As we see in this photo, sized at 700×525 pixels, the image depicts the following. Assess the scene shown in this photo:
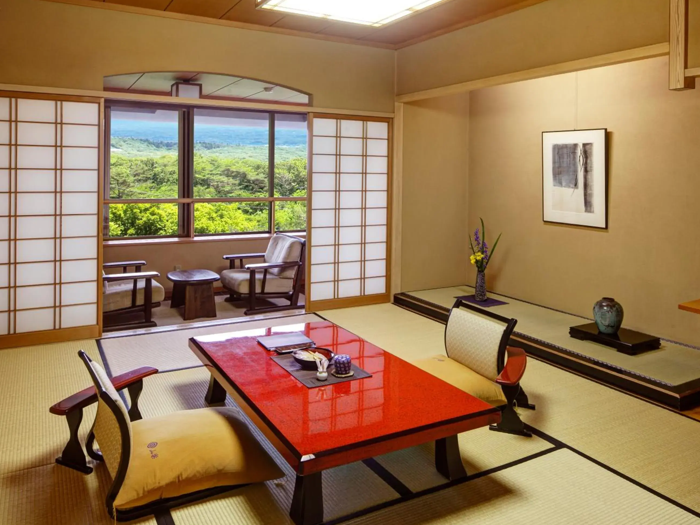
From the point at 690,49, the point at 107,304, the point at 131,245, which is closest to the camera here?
the point at 690,49

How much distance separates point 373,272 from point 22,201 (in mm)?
3316

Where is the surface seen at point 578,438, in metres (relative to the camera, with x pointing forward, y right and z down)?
(3.09, 1.20, 0.93)

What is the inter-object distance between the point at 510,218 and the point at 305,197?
8.44 feet

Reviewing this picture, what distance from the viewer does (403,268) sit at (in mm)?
6162

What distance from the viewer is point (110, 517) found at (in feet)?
7.46

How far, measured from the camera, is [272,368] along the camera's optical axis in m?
2.97

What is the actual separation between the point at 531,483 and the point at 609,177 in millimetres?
3167

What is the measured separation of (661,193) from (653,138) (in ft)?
1.43

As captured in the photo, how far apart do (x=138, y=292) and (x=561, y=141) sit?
417cm

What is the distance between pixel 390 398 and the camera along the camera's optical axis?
2629 mm

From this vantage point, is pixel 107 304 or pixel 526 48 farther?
pixel 107 304

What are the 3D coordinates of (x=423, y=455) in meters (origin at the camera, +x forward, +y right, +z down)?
(2.89, 0.36, 0.95)

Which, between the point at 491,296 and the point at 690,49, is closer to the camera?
the point at 690,49

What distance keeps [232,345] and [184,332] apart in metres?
1.67

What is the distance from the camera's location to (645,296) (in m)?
4.72

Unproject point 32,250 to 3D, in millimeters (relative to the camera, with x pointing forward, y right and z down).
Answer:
(4438, -2456, -94)

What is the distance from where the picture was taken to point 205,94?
26.5 feet

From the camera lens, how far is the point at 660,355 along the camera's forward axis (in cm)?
413

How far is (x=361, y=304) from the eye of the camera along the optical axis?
19.9 feet

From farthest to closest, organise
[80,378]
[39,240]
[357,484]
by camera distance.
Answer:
1. [39,240]
2. [80,378]
3. [357,484]

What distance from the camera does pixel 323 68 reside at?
5.51m

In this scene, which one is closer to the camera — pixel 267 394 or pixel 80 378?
pixel 267 394
